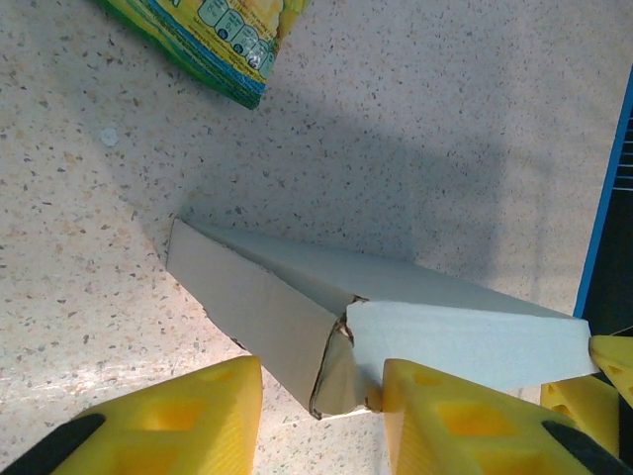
estimated 3D distance, the point at (70, 218) to the point at (230, 353) ... 11.4 cm
estimated 3D distance, the point at (495, 443) to the point at (148, 48) ... 19.4 cm
estimated 3D distance, the point at (423, 419) to the point at (214, 235) ... 13.0 cm
estimated depth of the point at (551, 37) ... 39.1 cm
sensor-to-point at (70, 218) distance ... 16.7 cm
